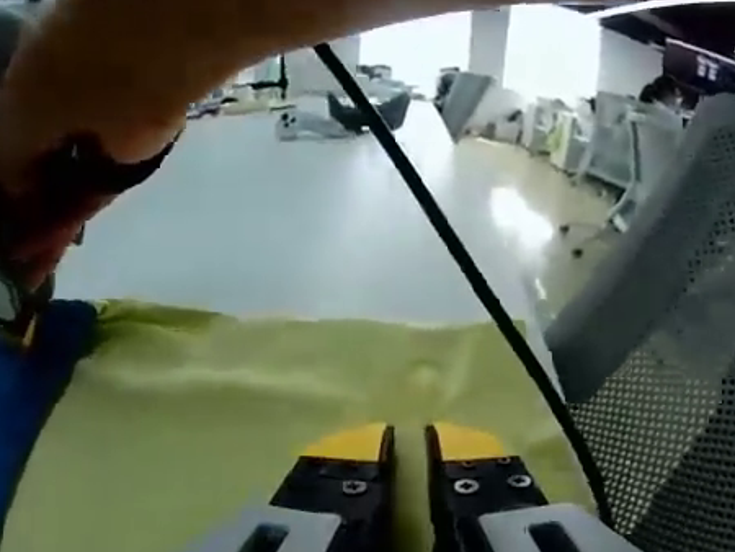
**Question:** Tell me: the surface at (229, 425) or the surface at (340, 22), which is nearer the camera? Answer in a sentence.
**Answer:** Between the surface at (229, 425) and the surface at (340, 22), the one that comes first in depth is the surface at (340, 22).

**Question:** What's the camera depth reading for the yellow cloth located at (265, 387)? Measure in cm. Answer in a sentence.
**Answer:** The yellow cloth located at (265, 387) lies at roughly 13.9 centimetres from the camera.

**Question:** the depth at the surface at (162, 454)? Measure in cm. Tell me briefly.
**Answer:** The surface at (162, 454) sits 10.5 centimetres from the camera.

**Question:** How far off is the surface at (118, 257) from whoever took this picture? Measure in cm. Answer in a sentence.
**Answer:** The distance from the camera to the surface at (118, 257) comes out to 23.1 centimetres.

